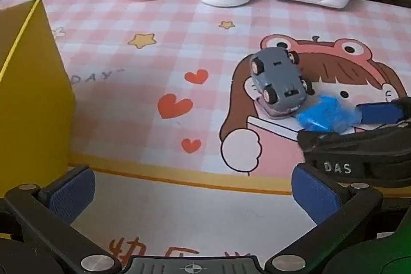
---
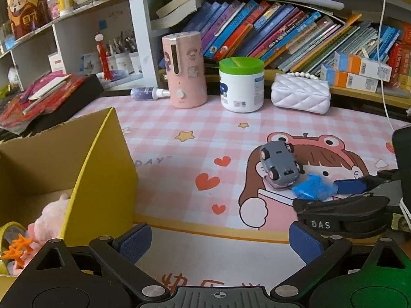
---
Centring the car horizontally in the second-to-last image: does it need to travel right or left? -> left
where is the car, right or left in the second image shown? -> right
